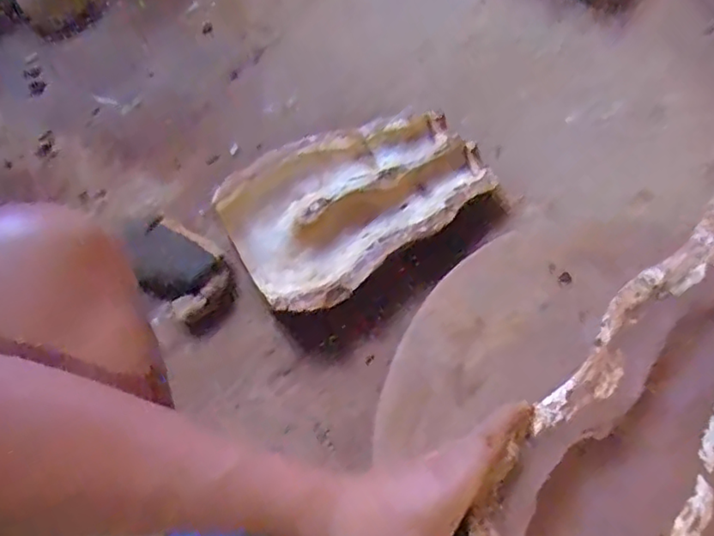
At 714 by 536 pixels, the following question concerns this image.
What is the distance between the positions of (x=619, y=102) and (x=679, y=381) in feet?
2.122

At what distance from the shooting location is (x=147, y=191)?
890mm

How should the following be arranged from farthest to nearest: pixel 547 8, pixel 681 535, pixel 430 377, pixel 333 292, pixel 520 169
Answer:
1. pixel 547 8
2. pixel 520 169
3. pixel 333 292
4. pixel 430 377
5. pixel 681 535

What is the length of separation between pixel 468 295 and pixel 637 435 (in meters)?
0.158

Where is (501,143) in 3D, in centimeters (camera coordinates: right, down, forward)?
(22.1, -19.1, 93.5)

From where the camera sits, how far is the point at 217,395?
2.482 feet

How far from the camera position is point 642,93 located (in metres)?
0.950

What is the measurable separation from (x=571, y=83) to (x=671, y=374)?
0.665 meters

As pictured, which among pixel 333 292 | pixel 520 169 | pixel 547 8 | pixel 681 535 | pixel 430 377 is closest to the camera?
pixel 681 535

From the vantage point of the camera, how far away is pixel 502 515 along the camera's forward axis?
0.385m

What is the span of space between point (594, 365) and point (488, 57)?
26.90 inches

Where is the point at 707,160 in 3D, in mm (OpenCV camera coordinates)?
(508, -156, 888)

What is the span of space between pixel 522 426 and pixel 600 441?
5.6 cm

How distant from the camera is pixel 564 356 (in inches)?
19.03

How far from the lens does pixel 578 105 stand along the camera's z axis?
3.147 ft

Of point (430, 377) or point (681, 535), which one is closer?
point (681, 535)

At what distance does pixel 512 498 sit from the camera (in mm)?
389

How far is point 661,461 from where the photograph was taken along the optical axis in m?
0.410

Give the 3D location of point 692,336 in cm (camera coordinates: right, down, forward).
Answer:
(24.3, 4.9, 44.4)

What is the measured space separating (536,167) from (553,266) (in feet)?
1.434

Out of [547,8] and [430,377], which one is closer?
[430,377]

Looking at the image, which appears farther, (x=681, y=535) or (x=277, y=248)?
(x=277, y=248)

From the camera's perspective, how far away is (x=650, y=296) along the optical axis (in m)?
0.453
